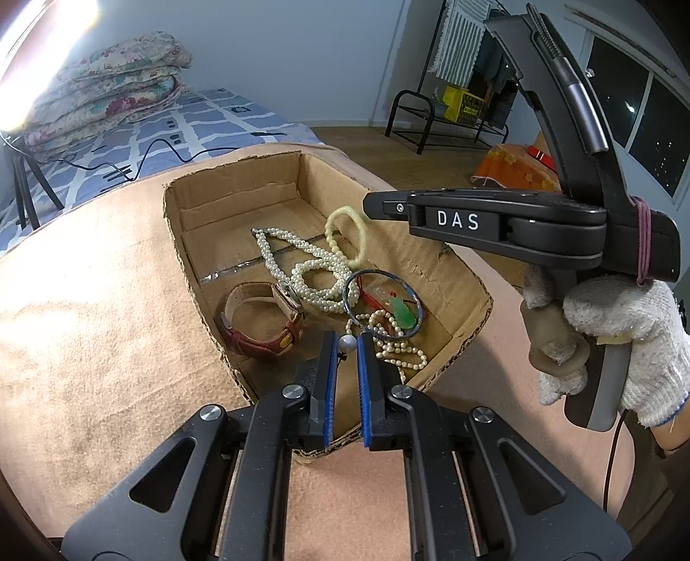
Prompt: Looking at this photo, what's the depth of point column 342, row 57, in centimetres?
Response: 131.4 cm

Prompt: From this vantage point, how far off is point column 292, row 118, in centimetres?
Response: 147.8 cm

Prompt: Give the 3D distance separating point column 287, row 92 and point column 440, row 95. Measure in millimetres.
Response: 1342 mm

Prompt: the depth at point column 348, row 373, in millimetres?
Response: 176 mm

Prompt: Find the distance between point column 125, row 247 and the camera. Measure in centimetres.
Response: 21.7 cm

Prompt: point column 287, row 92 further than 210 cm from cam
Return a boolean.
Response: false

